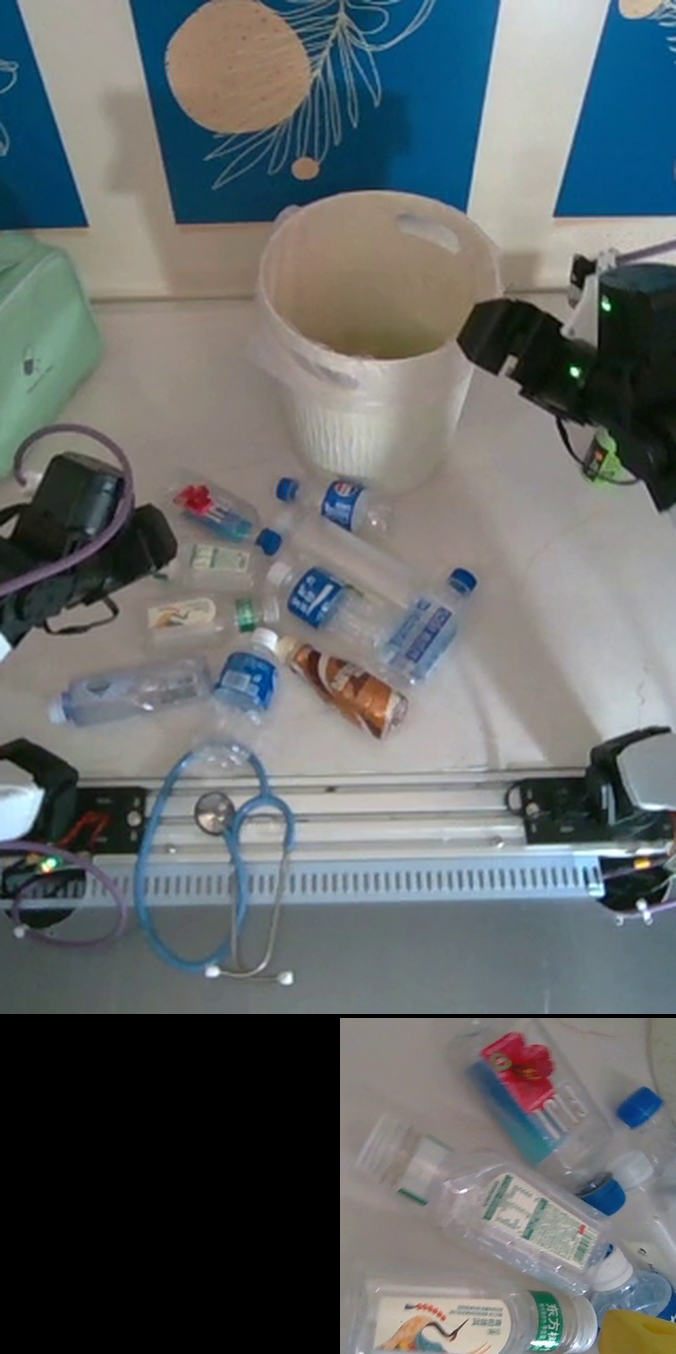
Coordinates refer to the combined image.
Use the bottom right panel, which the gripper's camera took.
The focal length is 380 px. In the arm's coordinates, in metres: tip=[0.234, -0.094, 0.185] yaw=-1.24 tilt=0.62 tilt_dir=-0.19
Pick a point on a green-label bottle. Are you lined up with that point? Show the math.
Green-label bottle: pixel (516, 1212)
Going straight down, the gripper lands at: (387, 1272)
Gap right in the picture ≈ 0.074 m
Gap up in the picture ≈ 0.032 m
Picture right, in the arm's axes = (cos(yaw), sin(yaw)) = (cos(-1.24), sin(-1.24)) = (0.325, -0.946)
Picture up, in the arm's axes = (-sin(yaw), cos(yaw)) = (0.946, 0.325)
Move = gap right * picture right + gap up * picture up = 0.074 * (0.325, -0.946) + 0.032 * (0.946, 0.325) = (0.054, -0.060) m
Goal = tip + move = (0.234, -0.094) + (0.054, -0.060) = (0.288, -0.154) m
Length of the move = sqrt(0.054^2 + (-0.060)^2) = 0.081 m
Lined up (within 0.02 m)? 0.081 >= 0.02, so no
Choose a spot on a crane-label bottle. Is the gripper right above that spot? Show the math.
Crane-label bottle: pixel (463, 1325)
Going straight down, the gripper lands at: (387, 1272)
Gap right in the picture ≈ 0.041 m
Gap up in the picture ≈ -0.030 m
Picture right, in the arm's axes = (cos(yaw), sin(yaw)) = (cos(-1.24), sin(-1.24)) = (0.325, -0.946)
Picture up, in the arm's axes = (-sin(yaw), cos(yaw)) = (0.946, 0.325)
Move = gap right * picture right + gap up * picture up = 0.041 * (0.325, -0.946) + (-0.030) * (0.946, 0.325) = (-0.015, -0.049) m
Goal = tip + move = (0.234, -0.094) + (-0.015, -0.049) = (0.219, -0.143) m
Length of the move = sqrt((-0.015)^2 + (-0.049)^2) = 0.051 m
Lined up (within 0.02 m)? 0.051 >= 0.02, so no
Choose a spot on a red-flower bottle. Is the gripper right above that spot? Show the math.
Red-flower bottle: pixel (531, 1091)
Going straight down, the gripper lands at: (387, 1272)
Gap right in the picture ≈ 0.090 m
Gap up in the picture ≈ 0.107 m
Picture right, in the arm's axes = (cos(yaw), sin(yaw)) = (cos(-1.24), sin(-1.24)) = (0.325, -0.946)
Picture up, in the arm's axes = (-sin(yaw), cos(yaw)) = (0.946, 0.325)
Move = gap right * picture right + gap up * picture up = 0.090 * (0.325, -0.946) + 0.107 * (0.946, 0.325) = (0.130, -0.050) m
Goal = tip + move = (0.234, -0.094) + (0.130, -0.050) = (0.364, -0.144) m
Length of the move = sqrt(0.130^2 + (-0.050)^2) = 0.139 m
Lined up (within 0.02 m)? 0.139 >= 0.02, so no
